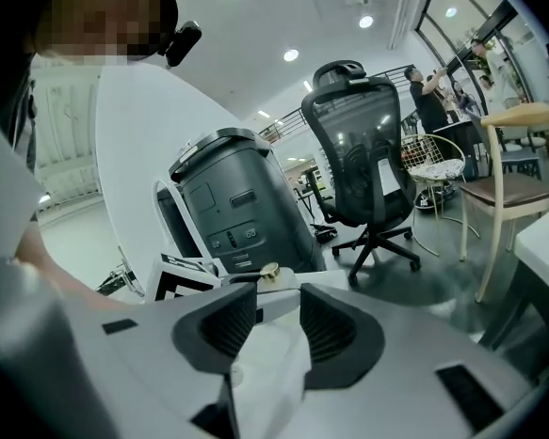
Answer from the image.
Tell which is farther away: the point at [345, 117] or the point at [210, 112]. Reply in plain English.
It would be the point at [210, 112].
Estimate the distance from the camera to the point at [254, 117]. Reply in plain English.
Maybe 4919 mm.
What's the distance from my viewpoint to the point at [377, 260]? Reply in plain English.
That's 861 mm.
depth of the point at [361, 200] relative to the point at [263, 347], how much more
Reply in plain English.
447 mm, approximately.
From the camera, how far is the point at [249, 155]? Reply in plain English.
The point at [249, 155] sits about 610 mm away.
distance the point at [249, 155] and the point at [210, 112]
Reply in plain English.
Best guess: 2554 mm.
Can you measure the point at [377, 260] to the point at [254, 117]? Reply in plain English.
Best guess: 6156 mm.
